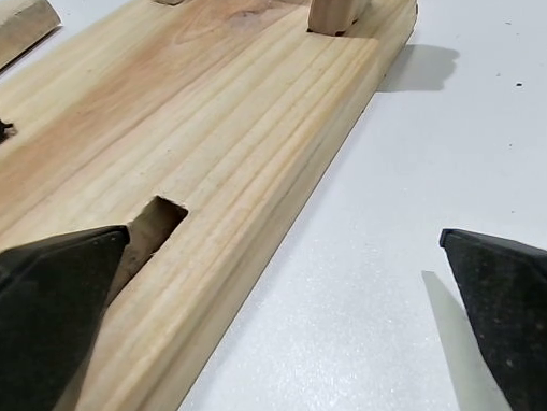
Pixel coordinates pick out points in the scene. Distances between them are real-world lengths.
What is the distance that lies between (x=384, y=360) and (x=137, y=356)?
6.4 centimetres

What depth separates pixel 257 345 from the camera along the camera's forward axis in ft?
0.307

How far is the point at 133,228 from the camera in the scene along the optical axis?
0.103 meters

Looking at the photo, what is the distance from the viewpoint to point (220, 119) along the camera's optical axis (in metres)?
0.126

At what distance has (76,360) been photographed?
0.074 m

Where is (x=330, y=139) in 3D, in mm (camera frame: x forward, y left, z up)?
(126, -22, 26)

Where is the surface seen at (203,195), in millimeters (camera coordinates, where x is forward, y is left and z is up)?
(105, 22, 3)

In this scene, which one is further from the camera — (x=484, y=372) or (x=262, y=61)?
(x=262, y=61)

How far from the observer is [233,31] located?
16.3 cm

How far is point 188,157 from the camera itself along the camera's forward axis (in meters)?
0.116

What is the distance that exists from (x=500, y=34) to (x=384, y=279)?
0.545 feet

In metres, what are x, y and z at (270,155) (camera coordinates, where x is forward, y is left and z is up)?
(0.112, 0.001, 0.017)

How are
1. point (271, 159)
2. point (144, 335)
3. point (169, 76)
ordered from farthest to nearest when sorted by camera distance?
point (169, 76) > point (271, 159) > point (144, 335)

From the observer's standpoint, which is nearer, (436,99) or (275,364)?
(275,364)

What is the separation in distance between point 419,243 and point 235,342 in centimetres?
6.8

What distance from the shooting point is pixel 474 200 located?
11.6cm

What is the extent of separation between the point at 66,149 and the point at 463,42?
200 millimetres

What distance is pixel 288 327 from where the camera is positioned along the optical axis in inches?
3.77

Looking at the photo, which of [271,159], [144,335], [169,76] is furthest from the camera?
[169,76]

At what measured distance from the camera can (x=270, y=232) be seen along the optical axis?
0.346 ft

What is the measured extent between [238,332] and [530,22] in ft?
0.754

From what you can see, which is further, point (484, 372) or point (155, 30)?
point (155, 30)

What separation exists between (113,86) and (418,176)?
0.134m
